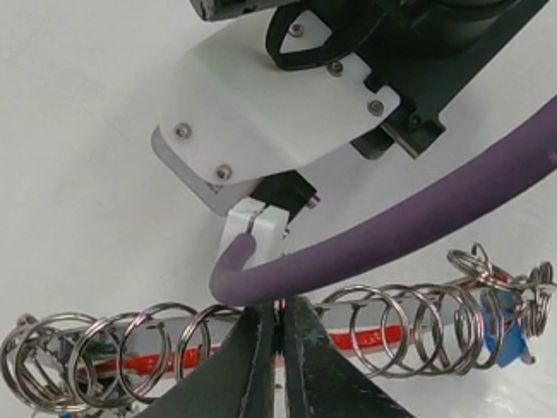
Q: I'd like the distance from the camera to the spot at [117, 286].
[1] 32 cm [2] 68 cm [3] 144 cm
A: [1] 32 cm
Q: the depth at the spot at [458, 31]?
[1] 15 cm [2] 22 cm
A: [2] 22 cm
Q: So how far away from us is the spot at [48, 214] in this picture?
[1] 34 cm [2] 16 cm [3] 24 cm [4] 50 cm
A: [1] 34 cm
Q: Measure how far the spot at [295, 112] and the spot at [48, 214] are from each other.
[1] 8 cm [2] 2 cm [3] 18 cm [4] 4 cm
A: [3] 18 cm
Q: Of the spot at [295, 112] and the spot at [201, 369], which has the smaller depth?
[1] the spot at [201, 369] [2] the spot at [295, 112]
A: [1] the spot at [201, 369]
